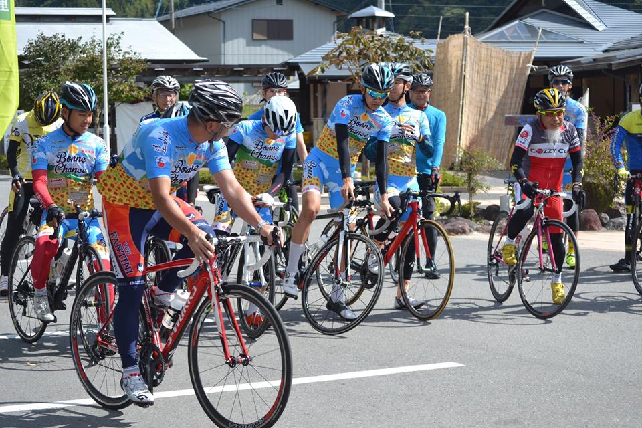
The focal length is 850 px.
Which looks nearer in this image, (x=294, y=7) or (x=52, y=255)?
(x=52, y=255)

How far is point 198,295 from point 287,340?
0.64 m

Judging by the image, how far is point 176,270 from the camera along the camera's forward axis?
5.07 m

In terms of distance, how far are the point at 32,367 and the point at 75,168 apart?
1567 mm

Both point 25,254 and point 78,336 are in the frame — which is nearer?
point 78,336

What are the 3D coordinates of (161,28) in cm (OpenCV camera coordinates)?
(-863, -1004, 4609)

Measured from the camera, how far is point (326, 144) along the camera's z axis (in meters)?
7.64

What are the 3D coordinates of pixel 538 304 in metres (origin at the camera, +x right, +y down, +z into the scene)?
(2.05, 0.85, 8.03)

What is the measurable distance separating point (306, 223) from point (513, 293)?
2837 mm

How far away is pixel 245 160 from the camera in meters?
7.64

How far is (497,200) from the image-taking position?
60.8 feet

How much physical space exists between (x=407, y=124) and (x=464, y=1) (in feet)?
204

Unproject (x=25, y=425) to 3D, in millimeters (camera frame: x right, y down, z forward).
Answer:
(-1701, 1219, 4906)

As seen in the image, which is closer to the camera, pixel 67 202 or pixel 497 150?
pixel 67 202

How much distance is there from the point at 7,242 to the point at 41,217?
1309 millimetres

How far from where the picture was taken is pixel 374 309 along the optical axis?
8.18m

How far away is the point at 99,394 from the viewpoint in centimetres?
521

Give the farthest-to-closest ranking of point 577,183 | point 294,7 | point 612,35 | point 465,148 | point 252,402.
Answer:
point 294,7, point 612,35, point 465,148, point 577,183, point 252,402

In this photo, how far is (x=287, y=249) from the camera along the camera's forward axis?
7781mm

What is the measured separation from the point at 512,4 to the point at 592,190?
31.5 m

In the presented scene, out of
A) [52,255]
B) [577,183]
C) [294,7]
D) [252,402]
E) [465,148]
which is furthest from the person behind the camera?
[294,7]

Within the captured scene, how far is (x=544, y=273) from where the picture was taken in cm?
802

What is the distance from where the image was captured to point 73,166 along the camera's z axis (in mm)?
6664
